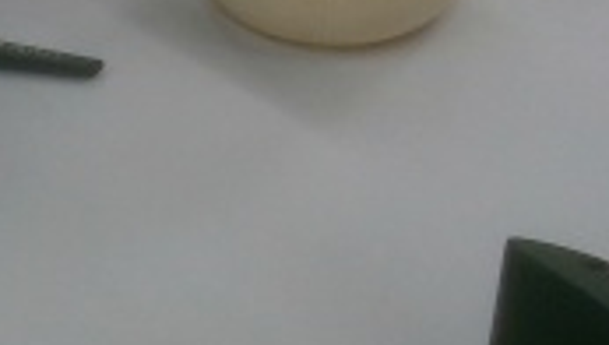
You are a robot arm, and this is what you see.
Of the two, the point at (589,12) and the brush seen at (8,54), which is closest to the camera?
The brush seen at (8,54).
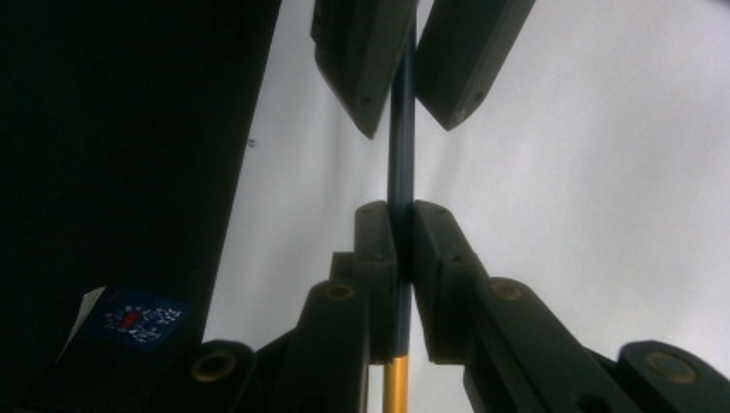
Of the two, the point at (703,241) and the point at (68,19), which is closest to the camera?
The point at (68,19).
